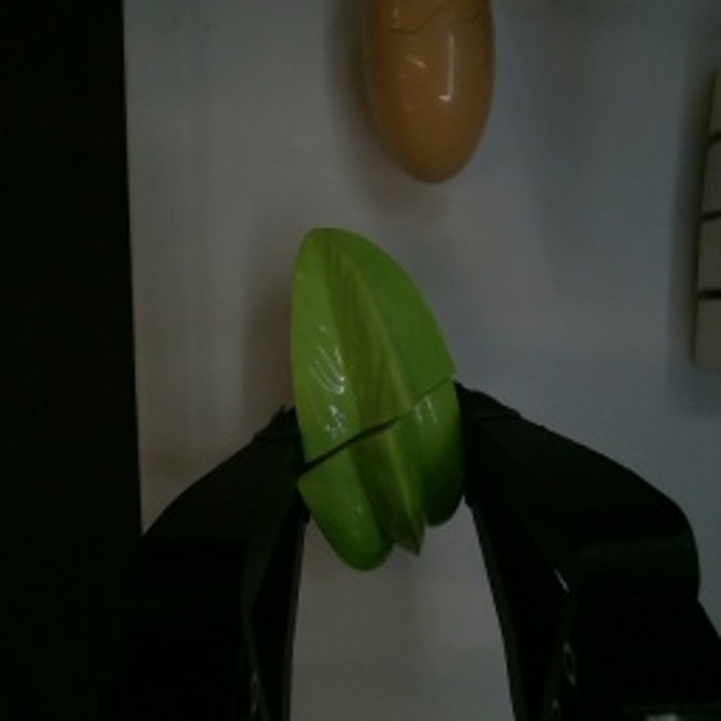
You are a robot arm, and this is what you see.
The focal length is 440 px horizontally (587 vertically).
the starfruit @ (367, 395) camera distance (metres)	0.11
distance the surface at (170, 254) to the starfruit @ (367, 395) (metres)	0.10
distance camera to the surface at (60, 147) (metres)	0.16
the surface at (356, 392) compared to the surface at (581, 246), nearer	surface at (356, 392)
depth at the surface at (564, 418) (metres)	0.18
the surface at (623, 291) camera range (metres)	0.19
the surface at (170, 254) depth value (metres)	0.17
